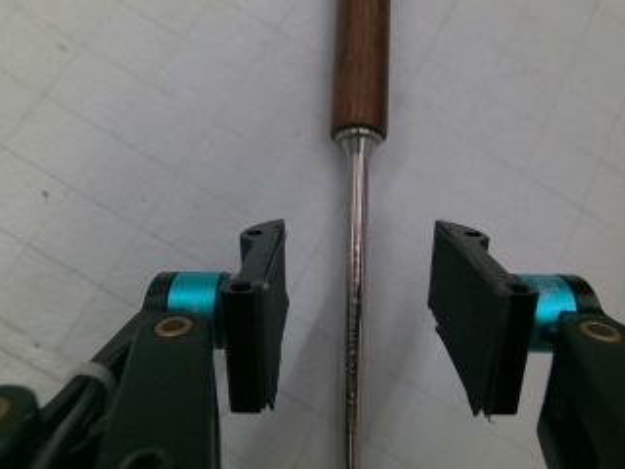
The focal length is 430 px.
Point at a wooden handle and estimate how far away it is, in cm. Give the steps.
Location: (362, 20)
Edges: (335, 67), (388, 69)
Size in pixels = sqrt((388 - 335)^2 + (69 - 67)^2) = 53 px
Actual size: about 1.6 cm
Distance from the camera = focal length * actual size / size in pixels = 430 * 1.6 / 53 = 13.0 cm
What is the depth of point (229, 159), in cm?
13.1
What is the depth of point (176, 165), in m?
0.13
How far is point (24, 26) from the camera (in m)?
0.13
